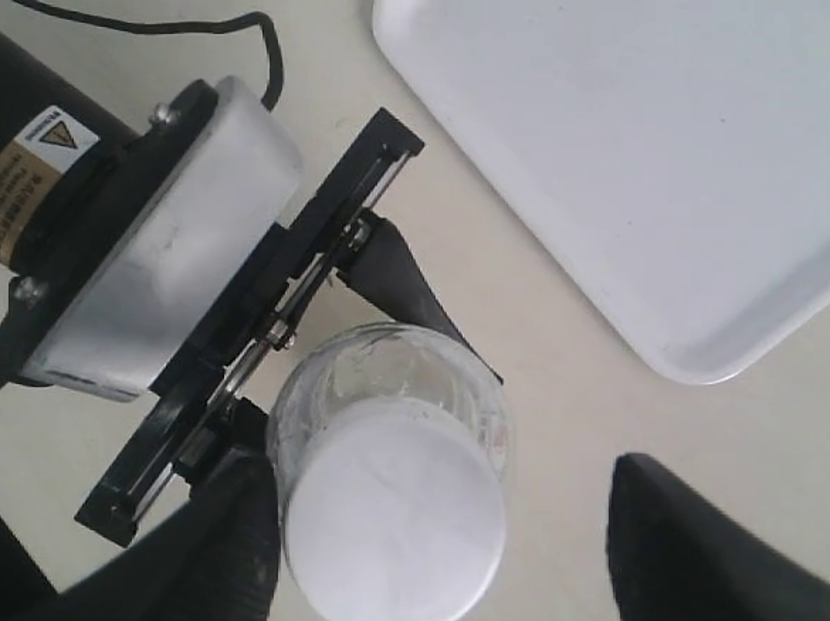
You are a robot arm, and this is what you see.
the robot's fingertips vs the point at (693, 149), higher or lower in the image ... Lower
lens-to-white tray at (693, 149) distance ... 0.349 m
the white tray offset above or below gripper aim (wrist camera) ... Up by 0.028 m
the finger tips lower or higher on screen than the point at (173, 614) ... Higher
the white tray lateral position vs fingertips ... Right by 0.128 m
